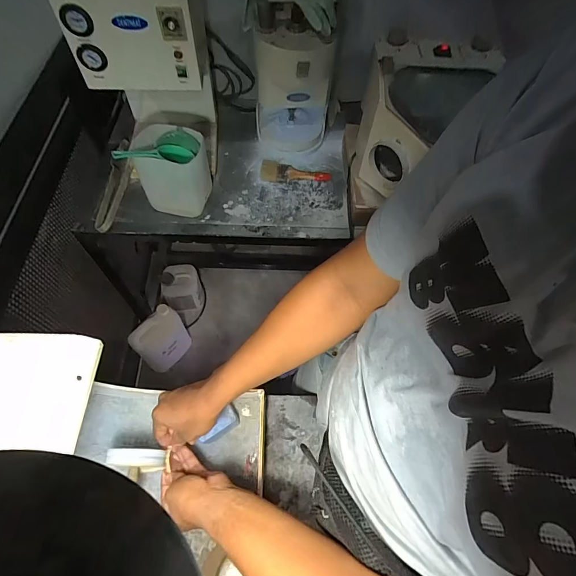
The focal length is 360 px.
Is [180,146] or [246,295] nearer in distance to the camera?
[180,146]

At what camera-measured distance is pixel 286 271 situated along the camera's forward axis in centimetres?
155.3

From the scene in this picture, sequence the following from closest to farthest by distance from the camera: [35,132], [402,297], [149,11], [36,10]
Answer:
[402,297] → [149,11] → [36,10] → [35,132]

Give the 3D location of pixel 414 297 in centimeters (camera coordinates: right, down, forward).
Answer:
(10.8, 0.7, 30.1)

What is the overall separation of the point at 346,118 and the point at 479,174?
103.9cm

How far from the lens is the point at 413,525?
32.7 cm

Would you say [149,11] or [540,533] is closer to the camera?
[540,533]

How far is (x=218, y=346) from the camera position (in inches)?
60.04

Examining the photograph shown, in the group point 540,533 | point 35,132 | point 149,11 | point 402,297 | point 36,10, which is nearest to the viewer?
point 540,533

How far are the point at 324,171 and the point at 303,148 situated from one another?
9.2cm

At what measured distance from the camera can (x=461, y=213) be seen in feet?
0.84

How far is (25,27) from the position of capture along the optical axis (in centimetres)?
87.1

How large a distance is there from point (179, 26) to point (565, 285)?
75.7 centimetres

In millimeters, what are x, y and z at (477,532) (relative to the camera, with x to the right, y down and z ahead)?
(120, 154, 231)

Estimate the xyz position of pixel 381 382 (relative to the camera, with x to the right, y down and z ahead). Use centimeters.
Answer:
(9.0, 9.1, 34.7)

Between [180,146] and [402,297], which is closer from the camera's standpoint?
[402,297]

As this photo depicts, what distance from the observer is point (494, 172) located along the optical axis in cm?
23.3

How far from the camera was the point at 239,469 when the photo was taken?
24.98 inches

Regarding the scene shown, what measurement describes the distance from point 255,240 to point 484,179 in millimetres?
695

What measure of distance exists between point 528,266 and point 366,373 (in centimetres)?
19.6

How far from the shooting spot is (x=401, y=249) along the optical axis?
1.138 feet

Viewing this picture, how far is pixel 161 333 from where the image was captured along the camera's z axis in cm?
127.5

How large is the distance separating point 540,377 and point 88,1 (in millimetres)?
825
